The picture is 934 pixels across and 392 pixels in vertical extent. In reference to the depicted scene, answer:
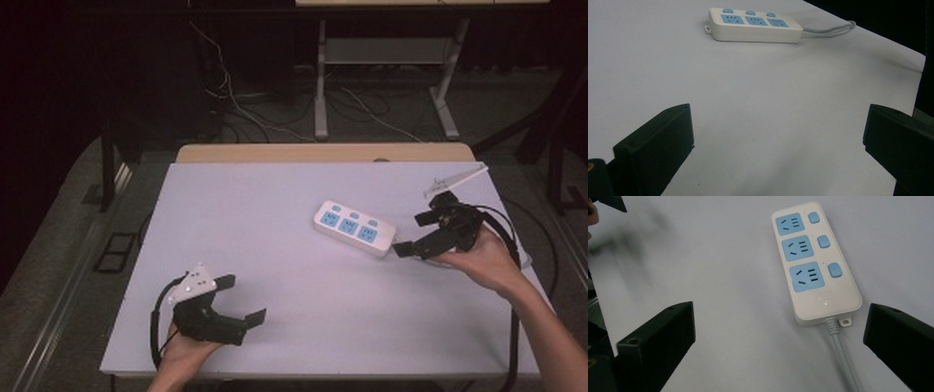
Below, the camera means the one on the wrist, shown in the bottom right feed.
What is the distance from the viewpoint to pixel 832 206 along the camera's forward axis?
274 mm

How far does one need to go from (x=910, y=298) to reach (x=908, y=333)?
170mm

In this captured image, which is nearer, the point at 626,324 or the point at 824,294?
the point at 824,294

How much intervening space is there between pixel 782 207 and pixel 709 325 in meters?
0.220

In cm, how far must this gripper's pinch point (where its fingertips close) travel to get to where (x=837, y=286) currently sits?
10.9

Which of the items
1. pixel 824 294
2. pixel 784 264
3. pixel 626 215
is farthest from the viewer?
pixel 626 215

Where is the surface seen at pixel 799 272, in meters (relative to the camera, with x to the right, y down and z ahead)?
(0.045, -0.025, 0.208)

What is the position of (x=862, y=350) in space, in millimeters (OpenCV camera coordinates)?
(108, 60, 187)

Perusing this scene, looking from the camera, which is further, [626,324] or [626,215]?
[626,215]

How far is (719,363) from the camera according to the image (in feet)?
0.698

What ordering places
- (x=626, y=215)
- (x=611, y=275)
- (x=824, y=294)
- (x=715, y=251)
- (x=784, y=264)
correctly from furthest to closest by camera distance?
(x=626, y=215) → (x=611, y=275) → (x=715, y=251) → (x=784, y=264) → (x=824, y=294)

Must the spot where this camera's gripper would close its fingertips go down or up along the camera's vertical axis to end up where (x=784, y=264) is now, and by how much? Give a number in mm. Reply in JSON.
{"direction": "up", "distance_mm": 41}

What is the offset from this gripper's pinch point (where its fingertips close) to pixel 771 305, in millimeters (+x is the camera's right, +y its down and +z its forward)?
(6, 8, 116)

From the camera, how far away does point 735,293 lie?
0.246m

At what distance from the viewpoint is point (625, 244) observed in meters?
0.339

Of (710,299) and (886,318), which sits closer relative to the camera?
(886,318)

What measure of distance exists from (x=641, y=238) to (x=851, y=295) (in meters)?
0.372

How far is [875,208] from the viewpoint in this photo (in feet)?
0.839

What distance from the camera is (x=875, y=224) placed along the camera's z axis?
9.64 inches

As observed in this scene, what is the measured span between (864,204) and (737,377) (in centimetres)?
29.8

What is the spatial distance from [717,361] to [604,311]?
0.215m

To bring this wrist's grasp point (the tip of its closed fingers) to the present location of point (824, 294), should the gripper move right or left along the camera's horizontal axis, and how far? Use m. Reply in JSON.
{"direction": "right", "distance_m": 0.059}

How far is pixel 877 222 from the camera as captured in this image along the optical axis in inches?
9.68

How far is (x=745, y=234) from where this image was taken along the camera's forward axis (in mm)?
285

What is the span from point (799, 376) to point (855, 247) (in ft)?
0.590

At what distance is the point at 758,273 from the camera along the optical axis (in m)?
0.252

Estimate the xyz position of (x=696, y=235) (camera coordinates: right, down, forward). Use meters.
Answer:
(-0.113, -0.101, 0.308)
